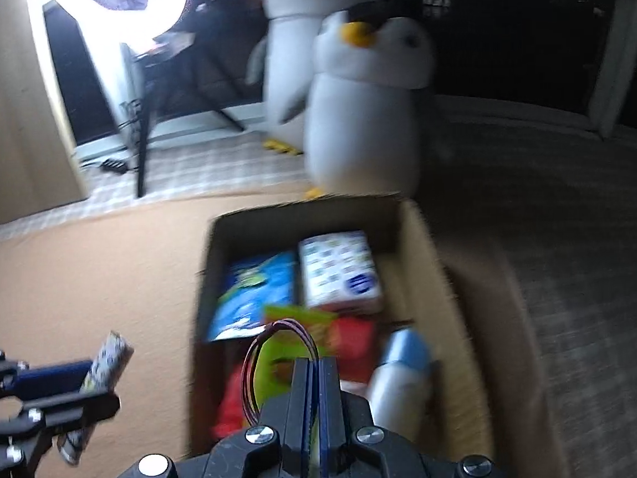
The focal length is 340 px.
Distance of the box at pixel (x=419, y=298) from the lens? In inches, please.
Close to 11.1 in.
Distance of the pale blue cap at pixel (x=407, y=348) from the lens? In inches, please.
Close to 8.6 in.
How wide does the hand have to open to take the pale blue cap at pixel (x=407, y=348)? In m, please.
Somewhere near 0.029 m.
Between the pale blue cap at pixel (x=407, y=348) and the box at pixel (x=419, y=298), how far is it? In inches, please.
Around 3.0 in, point to point.
